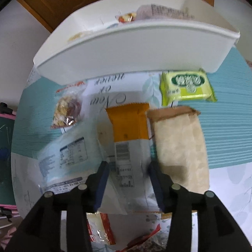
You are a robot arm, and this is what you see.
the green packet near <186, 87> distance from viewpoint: 13 cm
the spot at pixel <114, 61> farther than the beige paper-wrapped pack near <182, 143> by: 3 cm
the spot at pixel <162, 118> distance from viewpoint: 13 cm
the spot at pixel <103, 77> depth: 19 cm
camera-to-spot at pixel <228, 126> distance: 11 cm
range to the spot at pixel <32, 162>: 20 cm
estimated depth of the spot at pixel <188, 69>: 14 cm
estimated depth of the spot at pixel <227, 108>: 12 cm
